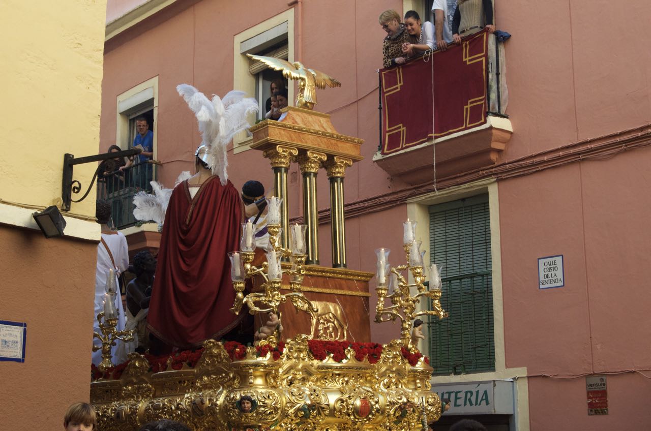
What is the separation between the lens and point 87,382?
12.8m

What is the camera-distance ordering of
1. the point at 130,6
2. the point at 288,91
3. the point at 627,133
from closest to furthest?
the point at 627,133 → the point at 288,91 → the point at 130,6

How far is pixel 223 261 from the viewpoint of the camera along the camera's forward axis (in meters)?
14.0

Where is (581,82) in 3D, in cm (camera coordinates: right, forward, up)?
(237, 1837, 123)

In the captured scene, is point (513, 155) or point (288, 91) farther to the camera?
point (288, 91)

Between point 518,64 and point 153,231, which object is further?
point 153,231

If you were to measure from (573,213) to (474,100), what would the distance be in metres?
1.91

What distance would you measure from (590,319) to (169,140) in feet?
38.2

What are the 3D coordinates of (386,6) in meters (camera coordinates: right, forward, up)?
(0.69, 22.53, 2.37)

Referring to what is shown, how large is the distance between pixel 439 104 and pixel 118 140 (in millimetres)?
11077

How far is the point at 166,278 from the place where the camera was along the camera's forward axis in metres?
14.3

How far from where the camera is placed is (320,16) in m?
24.3

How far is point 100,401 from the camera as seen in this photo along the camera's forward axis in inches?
580

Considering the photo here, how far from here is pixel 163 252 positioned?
1454 cm

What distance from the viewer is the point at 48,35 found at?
43.1ft

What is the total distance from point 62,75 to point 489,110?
6.81m

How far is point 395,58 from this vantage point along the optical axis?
21172 millimetres

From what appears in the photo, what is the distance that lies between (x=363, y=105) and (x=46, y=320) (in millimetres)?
10480

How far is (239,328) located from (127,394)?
1007 millimetres

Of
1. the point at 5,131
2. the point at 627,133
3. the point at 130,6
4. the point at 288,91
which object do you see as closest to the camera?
the point at 5,131

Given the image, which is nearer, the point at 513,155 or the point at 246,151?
the point at 513,155

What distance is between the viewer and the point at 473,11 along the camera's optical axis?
20078 millimetres

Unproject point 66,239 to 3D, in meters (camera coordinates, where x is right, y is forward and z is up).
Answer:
(-1.67, 12.82, -0.16)
